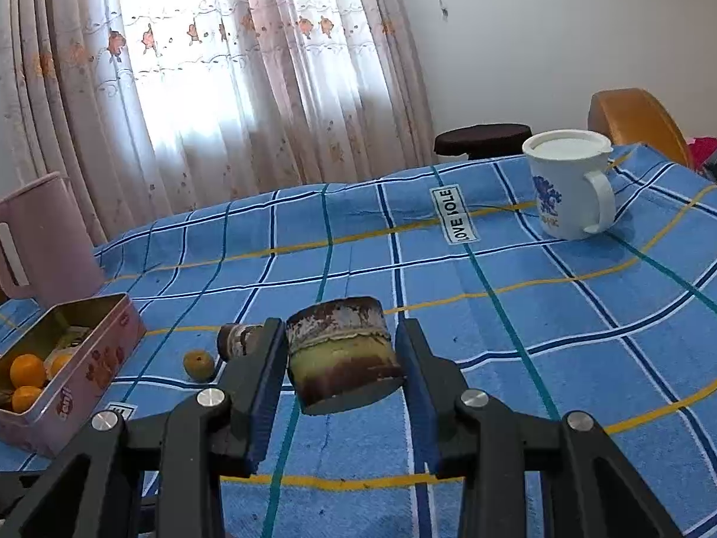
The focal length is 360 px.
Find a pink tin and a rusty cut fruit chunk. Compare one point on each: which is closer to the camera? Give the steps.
Pink tin: at (99, 360), depth ≈ 26.5 cm
Rusty cut fruit chunk: at (344, 360), depth ≈ 9.4 cm
Depths: 9.4 < 26.5
Answer: rusty cut fruit chunk
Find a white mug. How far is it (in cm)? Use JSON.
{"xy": [568, 191], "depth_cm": 29.8}
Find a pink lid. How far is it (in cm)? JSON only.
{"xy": [39, 236], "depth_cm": 42.9}
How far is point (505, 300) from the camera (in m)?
0.26
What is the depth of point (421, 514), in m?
0.13
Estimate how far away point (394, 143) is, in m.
2.18
